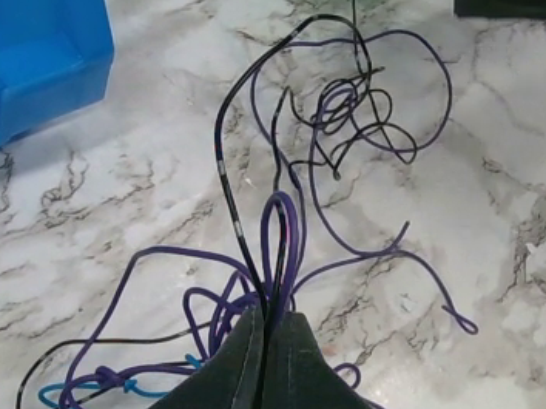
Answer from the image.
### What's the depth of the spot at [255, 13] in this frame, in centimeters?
about 32.0 cm

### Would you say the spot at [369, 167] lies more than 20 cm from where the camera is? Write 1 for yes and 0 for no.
1

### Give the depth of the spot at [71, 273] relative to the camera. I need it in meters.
about 0.236 m

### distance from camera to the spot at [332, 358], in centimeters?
about 26.1 cm

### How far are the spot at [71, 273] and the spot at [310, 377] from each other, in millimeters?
about 163 mm

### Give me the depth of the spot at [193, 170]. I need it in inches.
about 10.7 in

